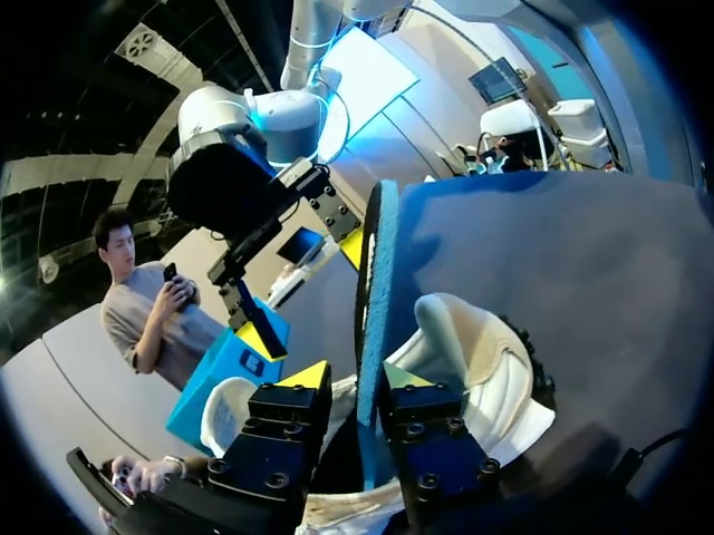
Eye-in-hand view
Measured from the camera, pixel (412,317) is 305mm away.
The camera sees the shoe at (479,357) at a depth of 82mm.
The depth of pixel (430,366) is 126mm.
